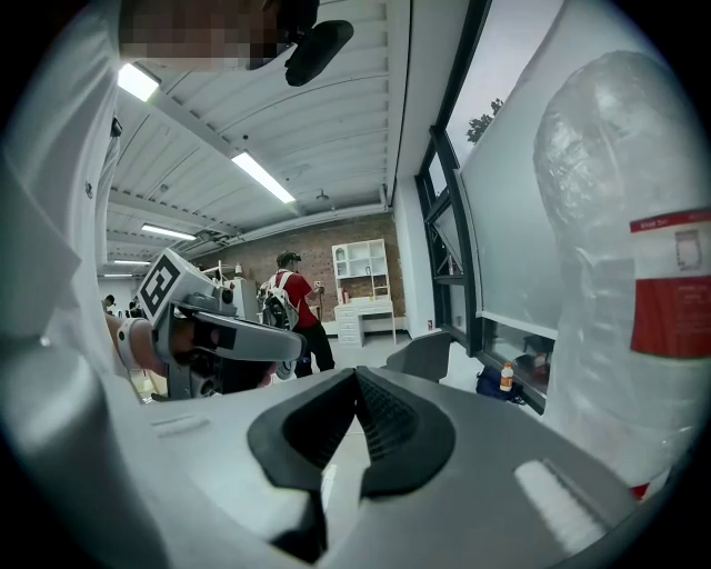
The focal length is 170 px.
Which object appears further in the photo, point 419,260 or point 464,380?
point 419,260

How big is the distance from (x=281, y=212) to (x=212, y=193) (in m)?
1.470

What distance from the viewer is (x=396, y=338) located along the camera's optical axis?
10.293ft

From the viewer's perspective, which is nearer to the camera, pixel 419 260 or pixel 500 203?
pixel 500 203

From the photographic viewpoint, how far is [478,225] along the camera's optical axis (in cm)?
112.0

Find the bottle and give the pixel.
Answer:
(622,257)

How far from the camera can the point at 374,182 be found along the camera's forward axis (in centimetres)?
277.2

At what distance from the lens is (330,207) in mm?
3525

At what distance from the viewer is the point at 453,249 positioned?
185.5cm

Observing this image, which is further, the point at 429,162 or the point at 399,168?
the point at 399,168

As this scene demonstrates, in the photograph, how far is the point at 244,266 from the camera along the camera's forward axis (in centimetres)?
385.8

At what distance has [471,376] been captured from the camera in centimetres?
100.3

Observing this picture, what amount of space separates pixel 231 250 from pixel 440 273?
4890mm

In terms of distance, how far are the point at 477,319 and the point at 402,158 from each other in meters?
2.068

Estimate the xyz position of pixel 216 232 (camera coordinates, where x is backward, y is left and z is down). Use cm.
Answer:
(-333.0, 340.4, -125.5)

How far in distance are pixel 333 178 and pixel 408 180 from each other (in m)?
1.205

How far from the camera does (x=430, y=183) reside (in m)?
2.035

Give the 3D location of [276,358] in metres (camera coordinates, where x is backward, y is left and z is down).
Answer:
(-0.133, 0.069, 0.066)
